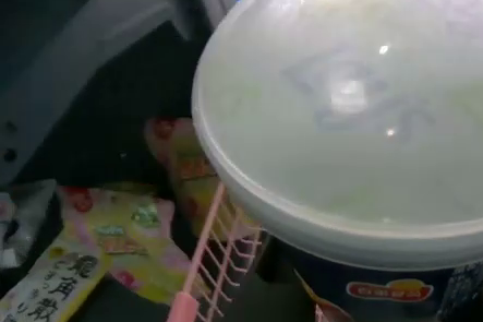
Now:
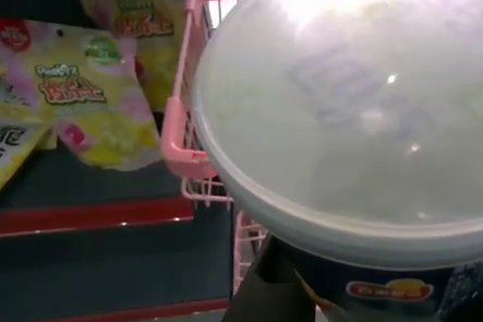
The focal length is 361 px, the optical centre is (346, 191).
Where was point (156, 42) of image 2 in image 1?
[207, 181]
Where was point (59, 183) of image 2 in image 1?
[114, 316]
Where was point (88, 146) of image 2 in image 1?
[138, 287]
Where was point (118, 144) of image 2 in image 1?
[163, 287]
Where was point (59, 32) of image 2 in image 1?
[112, 199]
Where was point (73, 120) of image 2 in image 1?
[125, 267]
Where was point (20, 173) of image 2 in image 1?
[87, 302]
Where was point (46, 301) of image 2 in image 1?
out of view
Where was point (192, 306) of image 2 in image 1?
out of view
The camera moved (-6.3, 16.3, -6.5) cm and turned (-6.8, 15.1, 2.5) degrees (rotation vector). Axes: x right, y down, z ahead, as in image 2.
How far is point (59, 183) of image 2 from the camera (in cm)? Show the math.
Match in image 1: (114, 316)
Lens distortion: small
Corrected for the turn = (114, 316) rotated by (6.8, -15.1, -2.5) degrees = (-31, 308)
Shift in y = 308 - 183 = 125 px
Pixels from centre = 308 - 191 = 117 px
Depth = (focal length × move down - pixels from centre × move ahead) / shift = (361 × 16.3 - 117 × (-6.5)) / 125 = (5884.3 - (-760.5)) / 125 = 6644.8 / 125 = 53.2 cm
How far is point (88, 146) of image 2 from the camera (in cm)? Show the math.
Match in image 1: (138, 287)
Lens distortion: small
Corrected for the turn = (138, 287) rotated by (6.8, -15.1, -2.5) degrees = (-1, 271)
Shift in y = 271 - 146 = 125 px
Pixels from centre = 271 - 191 = 80 px
Depth = (focal length × move down - pixels from centre × move ahead) / shift = (361 × 16.3 - 80 × (-6.5)) / 125 = (5884.3 - (-520)) / 125 = 6404.3 / 125 = 51.2 cm
